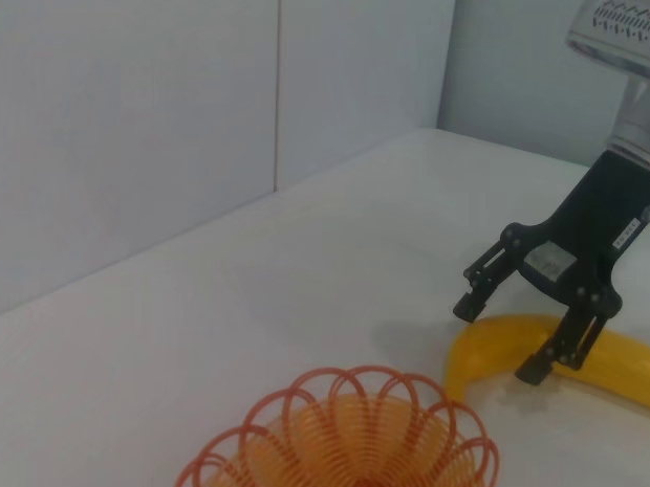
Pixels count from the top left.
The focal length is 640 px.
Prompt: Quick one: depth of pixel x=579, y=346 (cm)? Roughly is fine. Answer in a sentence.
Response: The distance between the lens and pixel x=579, y=346 is 41 cm.

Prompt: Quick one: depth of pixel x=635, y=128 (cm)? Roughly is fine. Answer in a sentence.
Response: The distance between the lens and pixel x=635, y=128 is 38 cm.

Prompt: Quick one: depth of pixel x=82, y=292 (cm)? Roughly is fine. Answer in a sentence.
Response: The distance between the lens and pixel x=82, y=292 is 51 cm.

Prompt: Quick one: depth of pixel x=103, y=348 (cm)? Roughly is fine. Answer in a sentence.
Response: The distance between the lens and pixel x=103, y=348 is 45 cm.

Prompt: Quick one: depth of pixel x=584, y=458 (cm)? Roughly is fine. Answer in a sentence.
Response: The distance between the lens and pixel x=584, y=458 is 39 cm.

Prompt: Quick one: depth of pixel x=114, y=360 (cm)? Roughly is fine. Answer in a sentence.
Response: The distance between the lens and pixel x=114, y=360 is 44 cm.

